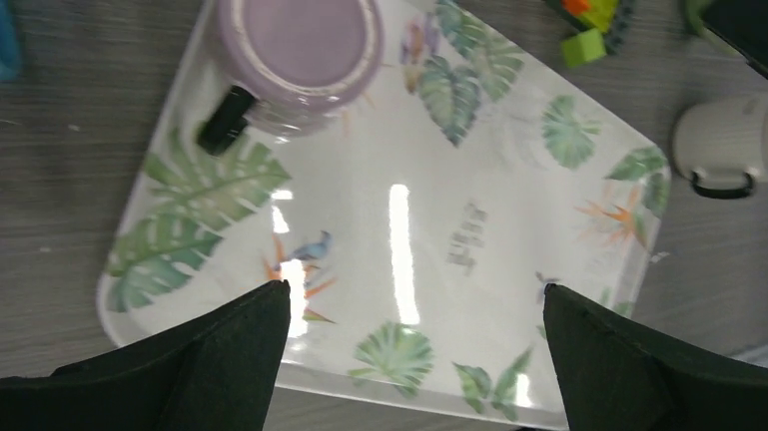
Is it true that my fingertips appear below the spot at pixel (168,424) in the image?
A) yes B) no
B) no
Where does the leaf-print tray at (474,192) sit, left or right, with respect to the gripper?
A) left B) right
B) right
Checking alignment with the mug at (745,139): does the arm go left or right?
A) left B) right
B) right
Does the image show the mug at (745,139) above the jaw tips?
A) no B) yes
B) yes
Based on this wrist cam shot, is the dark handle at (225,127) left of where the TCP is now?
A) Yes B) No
A) Yes
